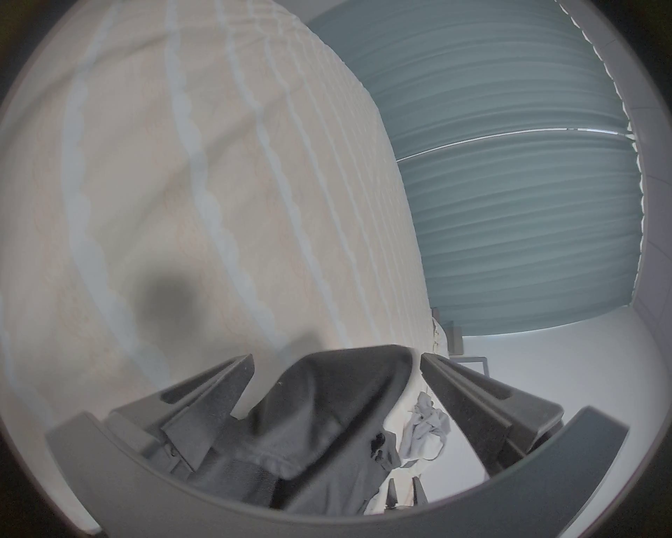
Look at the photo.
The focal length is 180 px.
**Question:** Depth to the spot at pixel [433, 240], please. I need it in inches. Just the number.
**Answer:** 51.9

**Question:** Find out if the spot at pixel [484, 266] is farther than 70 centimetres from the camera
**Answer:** Yes

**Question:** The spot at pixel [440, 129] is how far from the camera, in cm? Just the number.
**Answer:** 94.4

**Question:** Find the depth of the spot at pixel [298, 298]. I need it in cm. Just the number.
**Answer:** 16.0

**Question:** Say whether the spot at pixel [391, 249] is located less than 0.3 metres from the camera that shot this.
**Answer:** No

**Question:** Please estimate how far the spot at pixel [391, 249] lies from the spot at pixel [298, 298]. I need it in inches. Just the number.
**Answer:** 14.0

